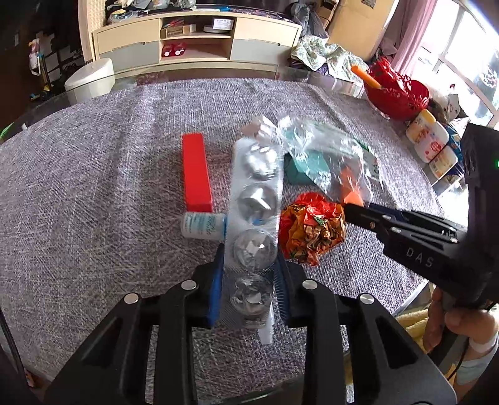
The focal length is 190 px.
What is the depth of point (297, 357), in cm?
10.3
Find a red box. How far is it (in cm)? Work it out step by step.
Pixel: (196, 187)
Endpoints: (183, 174), (207, 172)
Apparent size = sqrt((207 - 183)^2 + (174 - 172)^2) = 24 px
Real size: about 1.9 cm
Distance from the camera = focal length * real size / apparent size = 190 * 1.9 / 24 = 15.0 cm
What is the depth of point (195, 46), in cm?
111.9
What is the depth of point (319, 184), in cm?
17.2
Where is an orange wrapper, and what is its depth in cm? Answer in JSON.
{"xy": [312, 224], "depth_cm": 11.9}
